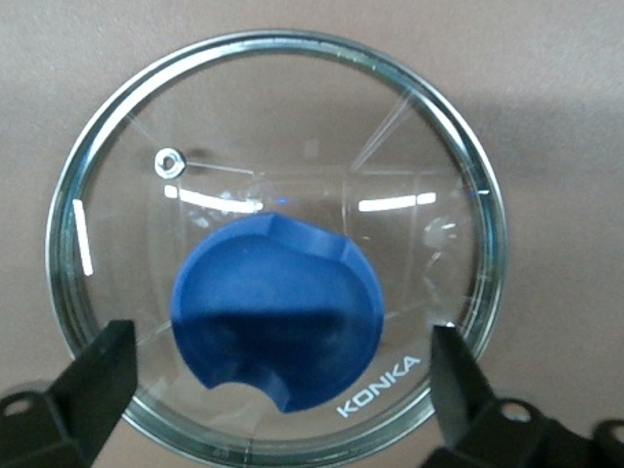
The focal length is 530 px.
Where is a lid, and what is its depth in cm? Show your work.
Position in the image: (277, 199)
Opposite edges: (138, 75), (419, 423)
Span in the image = sqrt((419 - 138)**2 + (423 - 75)**2) = 447 px
Actual span ~ 17.9 cm
Depth = focal length * actual span / span in the image = 530 * 17.9 / 447 = 21.2 cm
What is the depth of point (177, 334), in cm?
15.8
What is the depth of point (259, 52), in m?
0.199
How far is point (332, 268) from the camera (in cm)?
16.0
